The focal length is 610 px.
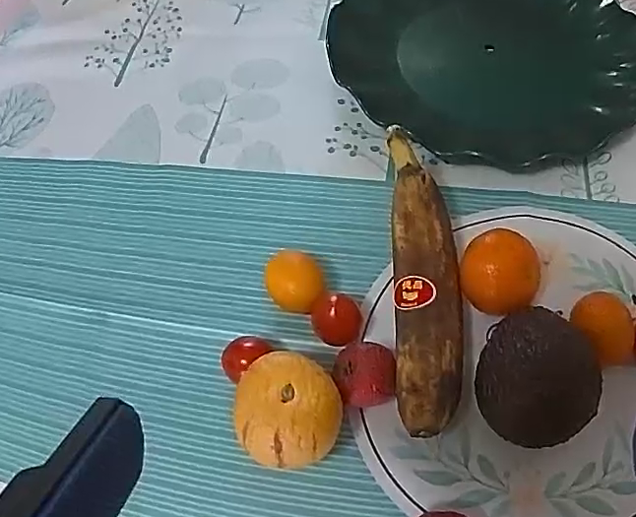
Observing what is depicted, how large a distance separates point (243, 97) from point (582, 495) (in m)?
0.346

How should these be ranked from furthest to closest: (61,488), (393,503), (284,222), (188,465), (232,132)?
1. (232,132)
2. (284,222)
3. (188,465)
4. (393,503)
5. (61,488)

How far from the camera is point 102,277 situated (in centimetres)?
37.1

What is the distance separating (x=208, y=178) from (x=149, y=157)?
53 millimetres

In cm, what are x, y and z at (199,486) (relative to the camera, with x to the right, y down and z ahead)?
(-6.4, 12.0, 30.0)

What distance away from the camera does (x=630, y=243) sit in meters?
0.338

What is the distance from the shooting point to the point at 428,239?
0.314 metres

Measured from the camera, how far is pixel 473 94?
404 mm

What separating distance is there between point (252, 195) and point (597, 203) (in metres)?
0.221

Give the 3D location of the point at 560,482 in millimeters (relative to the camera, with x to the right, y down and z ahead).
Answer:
(121, 116, 277)

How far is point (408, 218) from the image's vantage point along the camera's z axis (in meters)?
0.319

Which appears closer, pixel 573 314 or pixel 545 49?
pixel 573 314

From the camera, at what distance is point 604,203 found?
0.354m

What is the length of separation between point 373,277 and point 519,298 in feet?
0.284

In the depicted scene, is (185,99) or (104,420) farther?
(185,99)

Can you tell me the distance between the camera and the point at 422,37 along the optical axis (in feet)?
1.435

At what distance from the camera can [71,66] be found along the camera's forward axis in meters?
0.483

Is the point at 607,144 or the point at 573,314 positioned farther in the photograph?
the point at 607,144

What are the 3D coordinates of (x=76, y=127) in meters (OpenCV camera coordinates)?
(-0.192, -0.100, 0.442)

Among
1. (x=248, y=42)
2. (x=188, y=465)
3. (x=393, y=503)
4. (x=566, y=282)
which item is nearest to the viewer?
(x=393, y=503)

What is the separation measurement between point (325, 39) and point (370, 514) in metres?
0.347

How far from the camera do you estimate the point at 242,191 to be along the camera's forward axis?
0.391 m

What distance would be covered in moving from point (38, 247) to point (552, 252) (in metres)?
0.337
